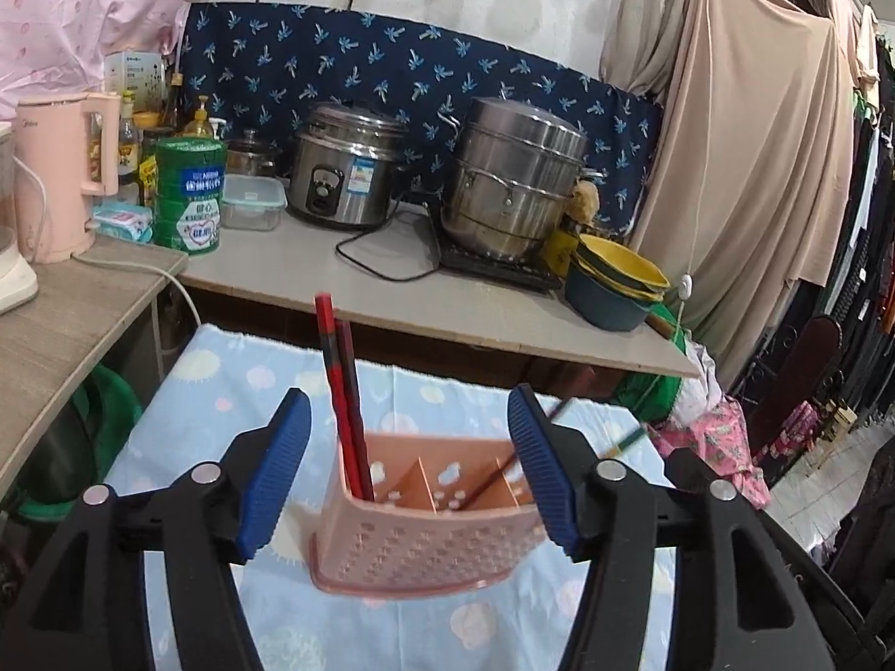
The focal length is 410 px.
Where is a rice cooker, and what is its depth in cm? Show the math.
Location: (347, 169)
Opposite edges: (331, 228), (357, 108)
Apparent size = sqrt((357 - 331)^2 + (228 - 108)^2) = 123 px
Real size: about 26.3 cm
Depth = focal length * real size / apparent size = 410 * 26.3 / 123 = 87.7 cm
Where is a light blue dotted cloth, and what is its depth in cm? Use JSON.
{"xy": [248, 379], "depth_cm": 43.9}
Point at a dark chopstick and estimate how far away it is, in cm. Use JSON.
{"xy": [500, 470], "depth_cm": 27.9}
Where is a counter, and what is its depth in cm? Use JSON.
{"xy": [472, 313], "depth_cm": 70.5}
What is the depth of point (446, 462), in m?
0.275
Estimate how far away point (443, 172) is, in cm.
112.4
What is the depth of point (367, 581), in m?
0.247
